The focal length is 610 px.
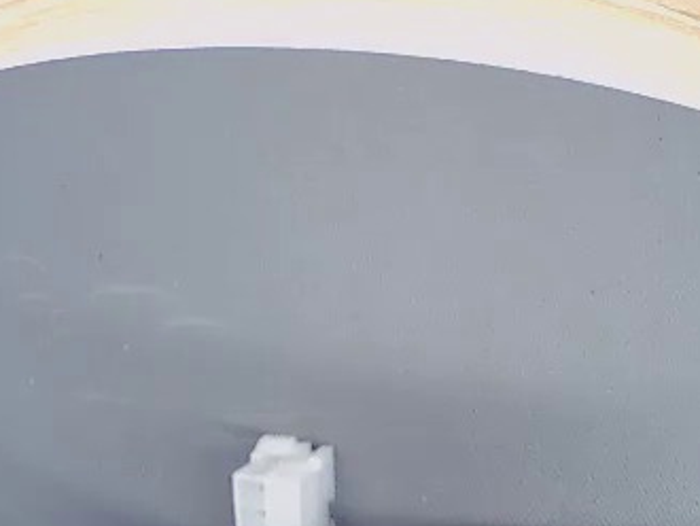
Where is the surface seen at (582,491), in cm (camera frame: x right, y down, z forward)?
(4.0, 4.1, 9.3)

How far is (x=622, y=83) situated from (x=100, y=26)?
0.120 meters

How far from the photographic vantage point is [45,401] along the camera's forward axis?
0.110 meters

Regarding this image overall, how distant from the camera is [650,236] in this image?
98 mm

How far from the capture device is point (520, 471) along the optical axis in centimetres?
9.5

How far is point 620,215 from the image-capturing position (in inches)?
3.92

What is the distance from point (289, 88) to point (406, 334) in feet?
0.168

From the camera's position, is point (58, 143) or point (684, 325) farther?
point (58, 143)

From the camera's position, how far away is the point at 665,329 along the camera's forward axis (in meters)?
0.095

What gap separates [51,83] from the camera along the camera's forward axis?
0.400 feet

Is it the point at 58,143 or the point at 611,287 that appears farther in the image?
the point at 58,143

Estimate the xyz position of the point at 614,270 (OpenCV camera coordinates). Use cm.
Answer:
(4.6, 0.1, 9.8)

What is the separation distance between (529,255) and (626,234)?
0.063 ft

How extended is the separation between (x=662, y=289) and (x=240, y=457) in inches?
3.24

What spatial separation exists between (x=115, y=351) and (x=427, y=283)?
2.44 inches

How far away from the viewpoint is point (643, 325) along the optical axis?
96mm

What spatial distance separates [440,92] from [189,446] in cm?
8.1

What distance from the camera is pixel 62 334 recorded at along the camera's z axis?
111 mm

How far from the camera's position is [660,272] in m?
0.097

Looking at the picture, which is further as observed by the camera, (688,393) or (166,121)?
(166,121)

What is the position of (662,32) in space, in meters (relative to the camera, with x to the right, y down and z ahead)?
(0.066, -0.050, 0.103)
